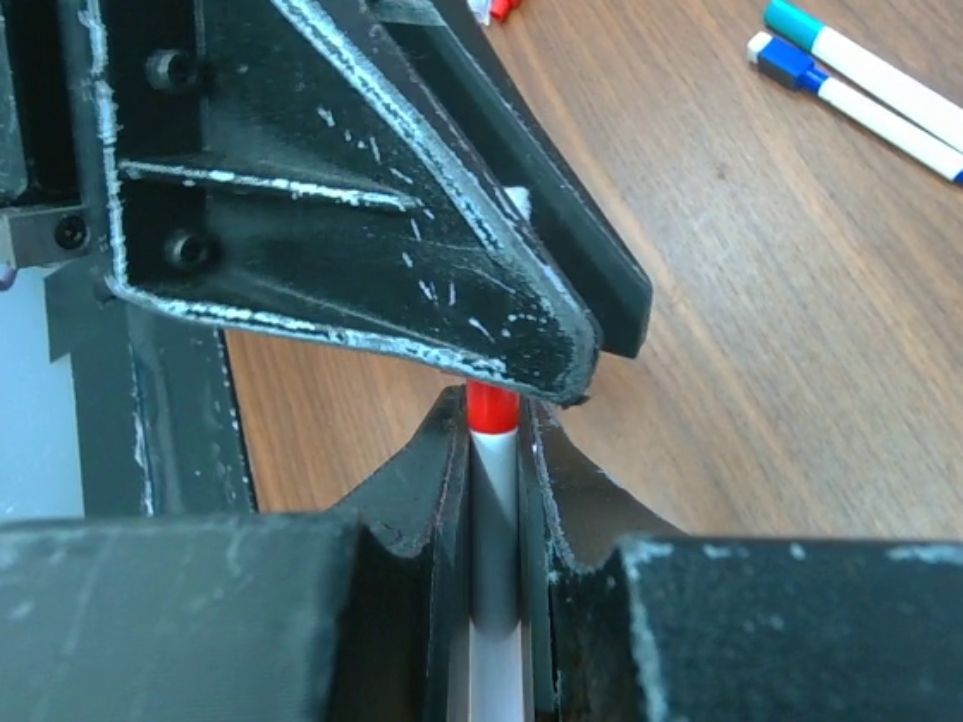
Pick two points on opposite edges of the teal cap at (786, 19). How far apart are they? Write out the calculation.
True span ≈ 2.7 cm
Opposite edges: (767, 8), (816, 37)
Apparent span = √((816 - 767)² + (37 - 8)²) = 57 px
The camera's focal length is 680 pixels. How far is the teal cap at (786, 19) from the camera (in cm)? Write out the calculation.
Distance = focal length · true span / apparent span = 680 · 2.7 / 57 = 32.2 cm
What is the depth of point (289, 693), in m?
0.030
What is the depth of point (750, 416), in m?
0.275
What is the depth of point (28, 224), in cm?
10.7
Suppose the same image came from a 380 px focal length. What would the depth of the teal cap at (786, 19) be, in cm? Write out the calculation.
Distance = focal length · true span / apparent span = 380 · 2.7 / 57 = 18.0 cm
